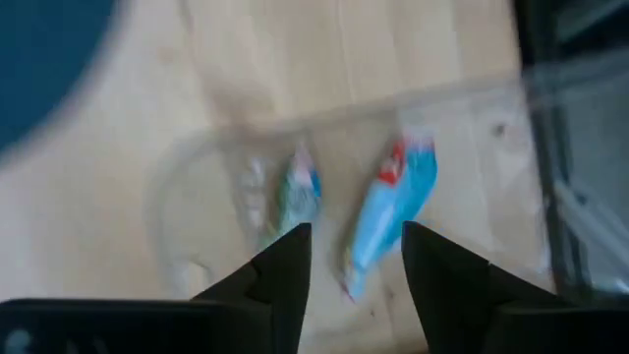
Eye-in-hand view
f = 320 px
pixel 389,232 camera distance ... 20.7 cm
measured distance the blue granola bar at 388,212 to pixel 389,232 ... 1.3 cm
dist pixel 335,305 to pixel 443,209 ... 10.8 cm
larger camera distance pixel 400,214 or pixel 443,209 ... Pixel 443,209
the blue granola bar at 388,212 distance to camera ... 20.6 cm
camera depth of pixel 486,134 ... 23.9 cm
